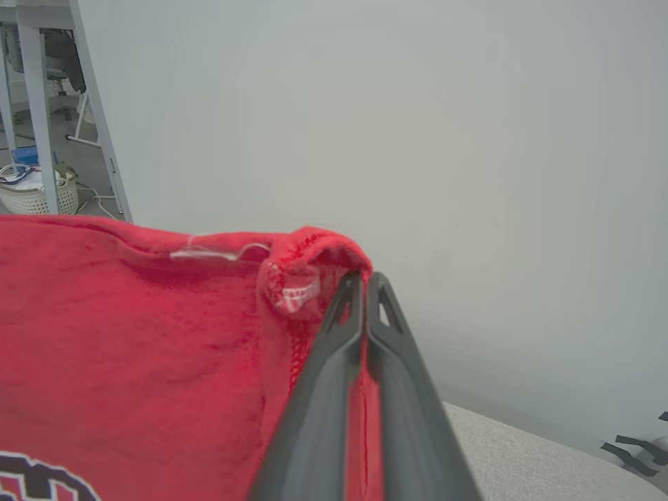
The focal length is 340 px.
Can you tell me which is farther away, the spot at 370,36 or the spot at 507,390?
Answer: The spot at 507,390 is more distant.
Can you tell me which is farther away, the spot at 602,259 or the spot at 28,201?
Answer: The spot at 28,201 is more distant.
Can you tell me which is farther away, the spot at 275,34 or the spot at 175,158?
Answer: The spot at 175,158 is more distant.
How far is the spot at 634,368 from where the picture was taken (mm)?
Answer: Somewhere near 489 mm.
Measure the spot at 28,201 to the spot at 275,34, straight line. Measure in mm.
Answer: That's roughly 1426 mm.
